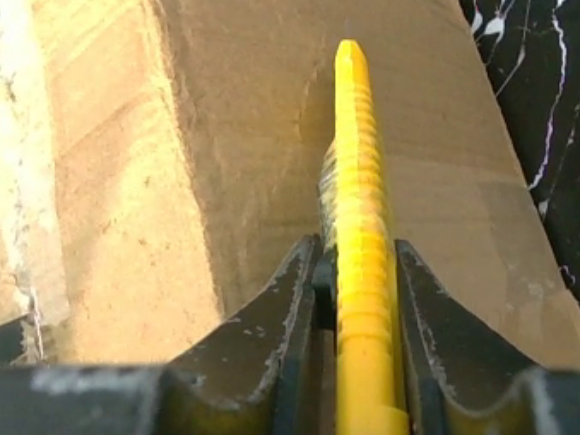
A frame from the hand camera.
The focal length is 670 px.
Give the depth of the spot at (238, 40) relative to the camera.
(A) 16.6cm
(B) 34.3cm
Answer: A
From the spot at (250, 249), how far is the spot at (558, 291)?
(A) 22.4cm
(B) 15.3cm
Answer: B
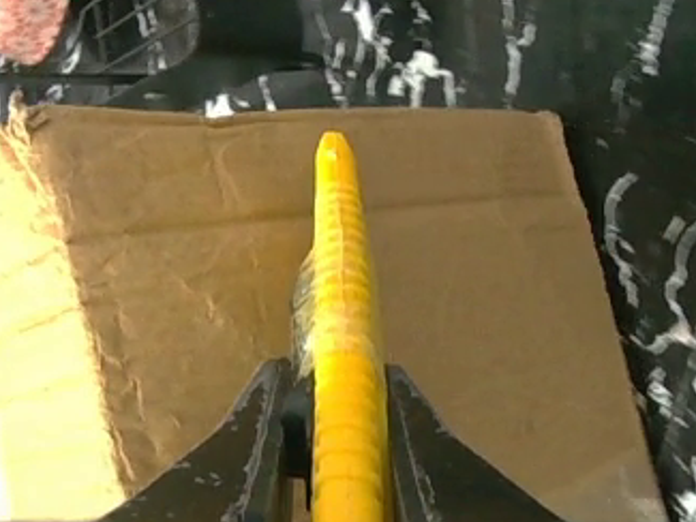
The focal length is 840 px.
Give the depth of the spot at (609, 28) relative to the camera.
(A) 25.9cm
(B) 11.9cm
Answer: A
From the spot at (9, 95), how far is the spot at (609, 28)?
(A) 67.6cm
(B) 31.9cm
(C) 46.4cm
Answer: C
